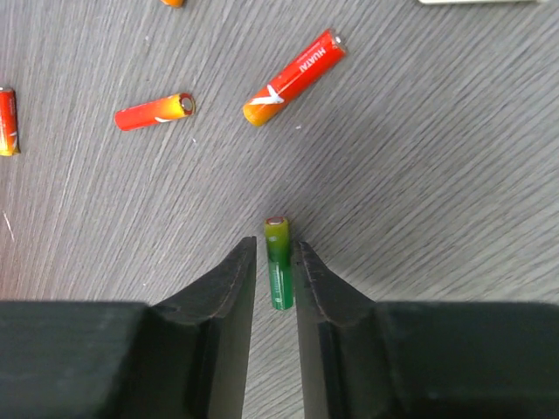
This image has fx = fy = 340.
how much do we shift the wrist sideways to center the fingers on the green battery at <276, 226>
Answer in a sentence.
=> The sideways correction needed to align the end effector with the green battery at <276, 226> is 1 millimetre right.
How far the fingers are from the red-orange battery at <327, 50>? Answer in a sentence.
=> From the fingertips, the distance to the red-orange battery at <327, 50> comes to 82 millimetres.
camera to the green battery at <276, 226> distance pls
Answer in a sentence.
=> The depth of the green battery at <276, 226> is 143 millimetres.
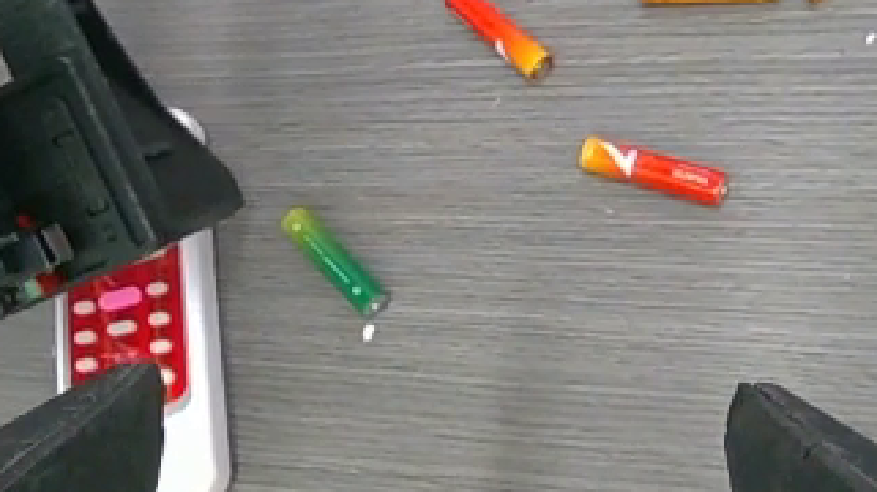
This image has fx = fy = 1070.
how much do we shift the wrist sideways to center the fingers on the red-orange battery at <610, 159>
Answer in a sentence.
=> The sideways correction needed to align the end effector with the red-orange battery at <610, 159> is 46 millimetres right.
How far the fingers are from the green battery at <301, 222>? Answer in a sentence.
=> From the fingertips, the distance to the green battery at <301, 222> comes to 196 millimetres.
camera to the red-orange battery at <610, 159> distance pls
Answer in a sentence.
=> The depth of the red-orange battery at <610, 159> is 313 millimetres.
